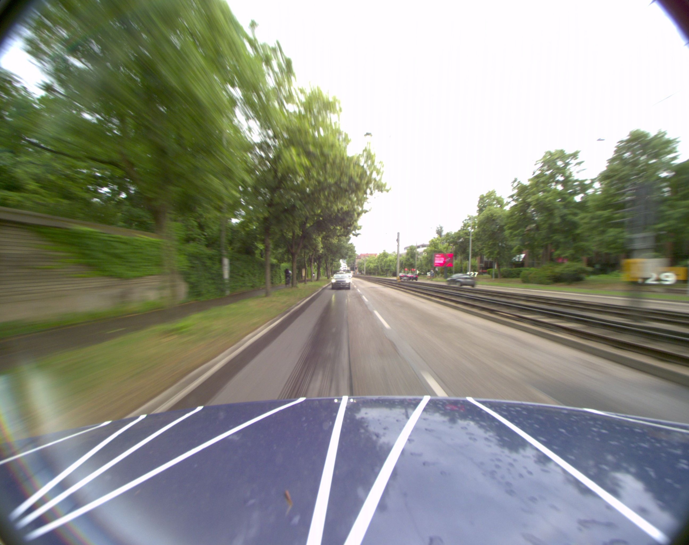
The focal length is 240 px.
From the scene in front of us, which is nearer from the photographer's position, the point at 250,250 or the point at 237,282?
the point at 237,282

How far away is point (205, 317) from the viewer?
746cm

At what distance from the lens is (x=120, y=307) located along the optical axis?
287 inches

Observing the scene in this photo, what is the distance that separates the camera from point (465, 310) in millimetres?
8767

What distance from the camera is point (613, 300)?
15.4 m

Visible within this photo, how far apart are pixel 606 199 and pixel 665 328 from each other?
73.3 feet

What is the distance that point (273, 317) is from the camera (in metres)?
8.06

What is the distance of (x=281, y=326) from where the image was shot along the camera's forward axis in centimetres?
764

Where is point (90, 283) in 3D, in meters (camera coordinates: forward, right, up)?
(6.55, -6.91, -0.22)

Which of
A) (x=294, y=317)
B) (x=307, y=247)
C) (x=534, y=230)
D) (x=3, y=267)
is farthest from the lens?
(x=534, y=230)

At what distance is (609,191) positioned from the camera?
21.0 metres

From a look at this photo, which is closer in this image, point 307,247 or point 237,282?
point 237,282

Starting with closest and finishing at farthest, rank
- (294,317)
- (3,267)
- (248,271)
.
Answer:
(3,267), (294,317), (248,271)

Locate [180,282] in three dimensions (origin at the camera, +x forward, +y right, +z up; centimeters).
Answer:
(986, -674, -28)

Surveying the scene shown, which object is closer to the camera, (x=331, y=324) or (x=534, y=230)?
(x=331, y=324)

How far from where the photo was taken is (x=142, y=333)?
5.99 m

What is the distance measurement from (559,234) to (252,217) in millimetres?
31821

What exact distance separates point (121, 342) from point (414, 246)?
75.2m

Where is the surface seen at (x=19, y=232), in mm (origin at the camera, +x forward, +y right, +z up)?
(5035, -6785, 883)

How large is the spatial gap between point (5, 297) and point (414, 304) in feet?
39.5

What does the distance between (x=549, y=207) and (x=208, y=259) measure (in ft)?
108

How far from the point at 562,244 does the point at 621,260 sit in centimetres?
1524

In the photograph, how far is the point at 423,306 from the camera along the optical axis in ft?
35.3
